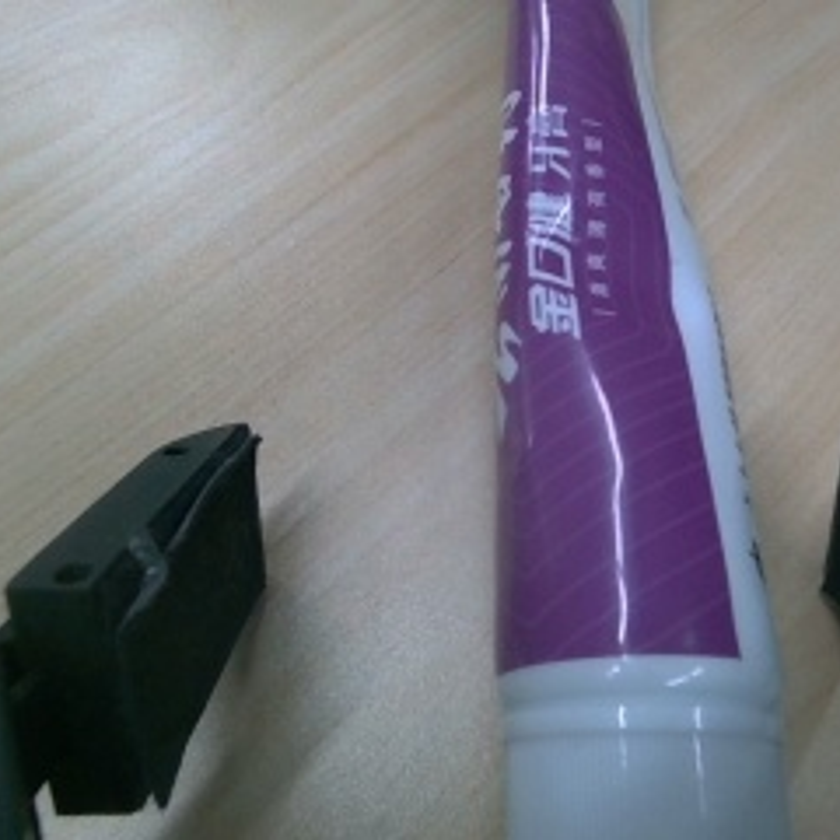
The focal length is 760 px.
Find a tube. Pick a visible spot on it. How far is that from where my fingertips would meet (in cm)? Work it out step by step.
Where the fingertips would meet: pixel (537, 470), depth ≈ 11.4 cm
Tube: pixel (638, 687), depth ≈ 7.0 cm
Ahead = object depth - fingertip depth = 7.0 - 11.4 = -4.4 cm
Right of the fingertips ≈ 0.6 cm
Down from the fingertips ≈ 1.7 cm
Total distance = sqrt(ahead^2 + right^2 + down^2) = sqrt((-4.4)^2 + 0.6^2 + 1.7^2) = 4.8 cm
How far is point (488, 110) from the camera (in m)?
0.150
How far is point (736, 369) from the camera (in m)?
0.120
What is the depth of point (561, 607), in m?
0.075
